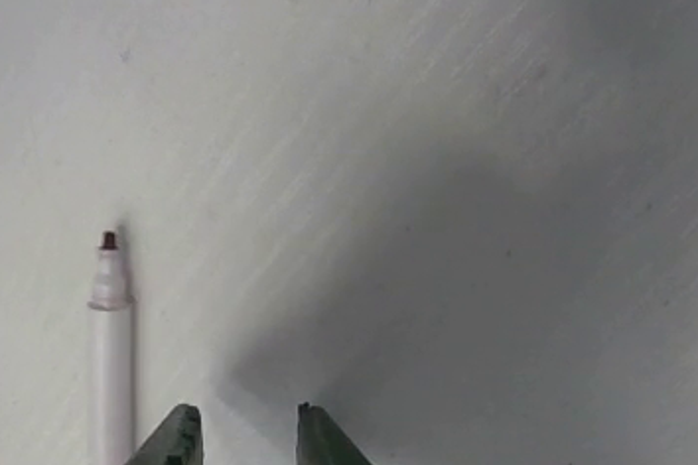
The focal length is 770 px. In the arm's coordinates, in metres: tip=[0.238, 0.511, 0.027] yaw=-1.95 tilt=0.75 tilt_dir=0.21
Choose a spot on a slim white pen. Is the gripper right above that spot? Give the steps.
Slim white pen: at (109, 298)
Where the gripper would land: (267, 412)
Offset right in the image: about -0.037 m
Offset up in the image: about 0.020 m
Image right, in the arm's axes = (cos(yaw), sin(yaw)) = (cos(-1.95), sin(-1.95)) = (-0.370, -0.929)
Image up, in the arm's axes = (-sin(yaw), cos(yaw)) = (0.929, -0.370)
Move = offset right * image right + offset up * image up = -0.037 * (-0.370, -0.929) + 0.020 * (0.929, -0.370) = (0.032, 0.027) m
New position = tip + move = (0.238, 0.511) + (0.032, 0.027) = (0.270, 0.538) m
Distance to move = sqrt(0.032^2 + 0.027^2) = 0.042 m
Lined up (within 0.02 m)? 0.042 >= 0.02, so no
